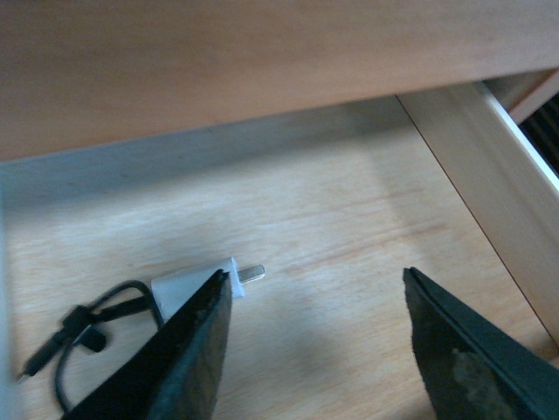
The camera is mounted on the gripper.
Question: If you measured from the camera, would the surface at (440, 347) or the spot at (253, 272) be closer?
Answer: the surface at (440, 347)

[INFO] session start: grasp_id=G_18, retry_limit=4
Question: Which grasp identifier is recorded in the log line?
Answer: The recorded grasp identifier is G_18.

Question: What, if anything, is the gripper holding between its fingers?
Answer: The gripper is not holding anything between its fingers.

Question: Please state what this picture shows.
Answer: The picture shows the inside of an open wooden drawer containing a small white object with a metal tip and a black cable, with two dark gripper fingers in the foreground.

Question: Quick one: depth of the surface at (490, 154)? Give it in mm. No need to be exact.
Answer: approx. 259mm

Question: camera to the surface at (220, 274) distance pls
Give it in mm. No need to be exact.
Answer: approx. 95mm

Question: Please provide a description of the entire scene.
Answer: The scene is a close view into an open, light-coloured wooden drawer beneath a brown wooden edge. A small white object with a metal tip and a black cable lie towards the left, while most of the drawer's floor is bare. Two dark gripper fingers extend into view from the bottom of the picture.

Question: Guess how far the surface at (293, 161) is from the lens. Give it in mm. No need to be exact.
Answer: approx. 296mm

